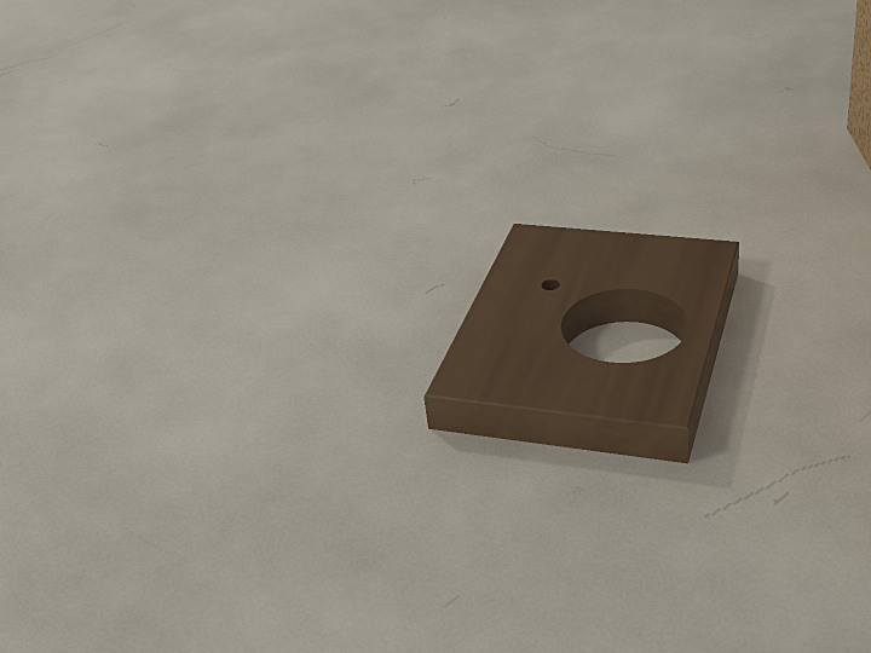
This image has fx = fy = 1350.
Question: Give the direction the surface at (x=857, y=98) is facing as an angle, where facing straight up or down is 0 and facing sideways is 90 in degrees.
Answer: 90°

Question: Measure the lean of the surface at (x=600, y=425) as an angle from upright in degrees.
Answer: 1°

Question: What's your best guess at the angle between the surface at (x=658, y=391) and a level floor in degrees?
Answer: 0°

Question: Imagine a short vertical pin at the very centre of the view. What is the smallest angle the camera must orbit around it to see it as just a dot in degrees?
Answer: 55°

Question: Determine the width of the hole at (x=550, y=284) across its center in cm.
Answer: 0.5 cm

